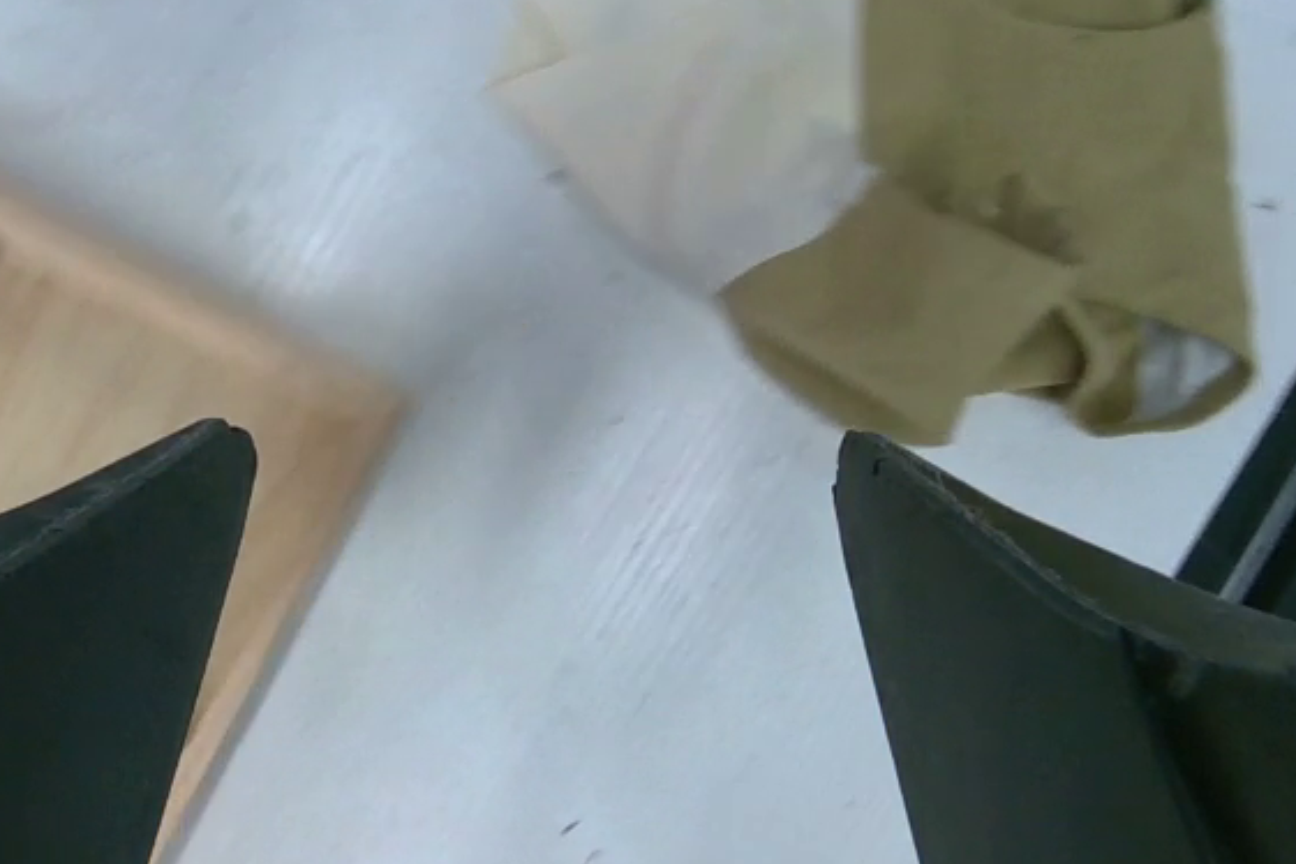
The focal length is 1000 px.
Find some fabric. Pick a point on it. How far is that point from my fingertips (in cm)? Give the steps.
Where the fingertips would meet: pixel (537, 450), depth ≈ 14.9 cm
Fabric: pixel (860, 70), depth ≈ 27.9 cm
Ahead = object depth − fingertip depth = 27.9 − 14.9 = 13.0 cm
Right of the fingertips ≈ 8.6 cm
Down from the fingertips ≈ -9.1 cm
Total distance = √(ahead² + right² + down²) = √(13.0² + 8.6² + (-9.1)²) = 18.0 cm
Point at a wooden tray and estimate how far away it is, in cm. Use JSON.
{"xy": [24, 356], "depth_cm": 25.8}
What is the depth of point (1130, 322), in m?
0.282
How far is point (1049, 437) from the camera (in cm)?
29.4
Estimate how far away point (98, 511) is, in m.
0.105
